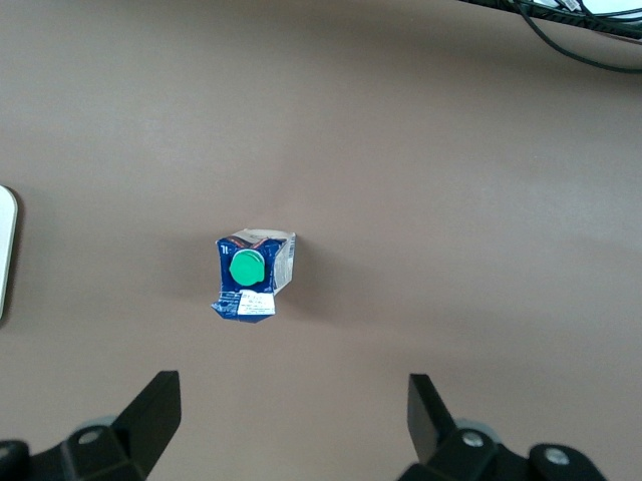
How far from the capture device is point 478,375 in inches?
22.63

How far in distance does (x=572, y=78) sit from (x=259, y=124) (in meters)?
0.444

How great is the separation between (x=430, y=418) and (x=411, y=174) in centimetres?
46.8

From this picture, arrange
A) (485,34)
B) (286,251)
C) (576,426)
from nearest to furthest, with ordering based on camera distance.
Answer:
1. (286,251)
2. (485,34)
3. (576,426)

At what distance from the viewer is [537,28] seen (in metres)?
0.528

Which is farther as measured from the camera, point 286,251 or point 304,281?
point 304,281

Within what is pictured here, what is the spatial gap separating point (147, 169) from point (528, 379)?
0.636 metres

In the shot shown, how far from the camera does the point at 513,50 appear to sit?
53.5 cm

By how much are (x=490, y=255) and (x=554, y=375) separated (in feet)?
0.686

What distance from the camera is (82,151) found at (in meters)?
0.548

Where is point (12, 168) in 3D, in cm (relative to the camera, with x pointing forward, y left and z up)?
(55.0, 44.5, 10.5)

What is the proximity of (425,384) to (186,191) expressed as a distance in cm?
49.2

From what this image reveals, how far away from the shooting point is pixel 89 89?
0.540m

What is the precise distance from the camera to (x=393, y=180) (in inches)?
21.68

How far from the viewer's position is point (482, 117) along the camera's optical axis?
54.3 centimetres

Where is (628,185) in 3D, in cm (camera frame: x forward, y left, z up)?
(55.1, -43.7, 8.1)

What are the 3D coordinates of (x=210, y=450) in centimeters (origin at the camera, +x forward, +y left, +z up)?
(58.6, 17.3, -31.8)

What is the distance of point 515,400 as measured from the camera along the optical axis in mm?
578

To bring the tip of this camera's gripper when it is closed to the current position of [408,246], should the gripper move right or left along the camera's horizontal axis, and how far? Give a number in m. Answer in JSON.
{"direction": "right", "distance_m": 0.133}

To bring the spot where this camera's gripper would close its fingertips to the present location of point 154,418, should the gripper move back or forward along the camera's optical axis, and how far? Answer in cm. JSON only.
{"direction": "back", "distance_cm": 3.6}

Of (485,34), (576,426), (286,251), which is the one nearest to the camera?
(286,251)

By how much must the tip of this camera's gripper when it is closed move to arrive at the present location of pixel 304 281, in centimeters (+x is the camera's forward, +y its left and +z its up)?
(39.9, 1.7, 0.3)

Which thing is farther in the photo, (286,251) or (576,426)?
(576,426)

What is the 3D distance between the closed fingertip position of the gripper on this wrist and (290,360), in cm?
42.7

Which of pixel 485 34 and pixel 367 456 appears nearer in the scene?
pixel 485 34

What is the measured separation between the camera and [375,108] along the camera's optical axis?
1.779 feet

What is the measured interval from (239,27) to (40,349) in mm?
551
